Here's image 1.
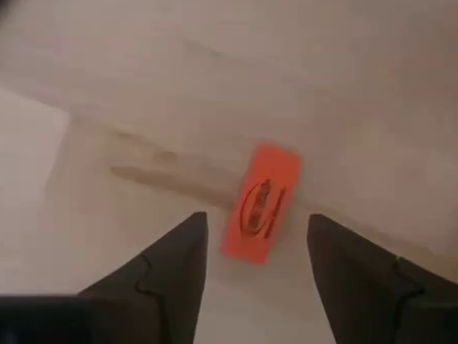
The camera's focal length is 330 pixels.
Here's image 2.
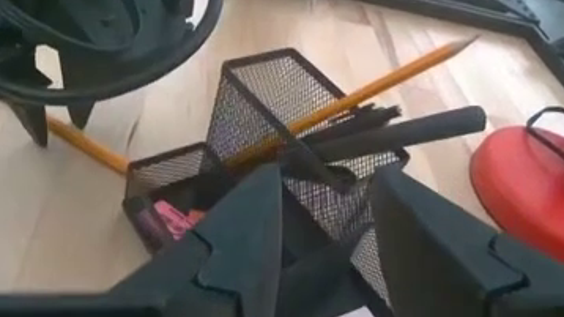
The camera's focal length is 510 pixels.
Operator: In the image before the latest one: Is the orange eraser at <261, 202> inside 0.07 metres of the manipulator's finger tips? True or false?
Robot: true
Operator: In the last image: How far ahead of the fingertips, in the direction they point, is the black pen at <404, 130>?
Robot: It's 0.095 metres.
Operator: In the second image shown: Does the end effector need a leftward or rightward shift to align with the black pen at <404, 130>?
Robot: Right for the black pen at <404, 130>.
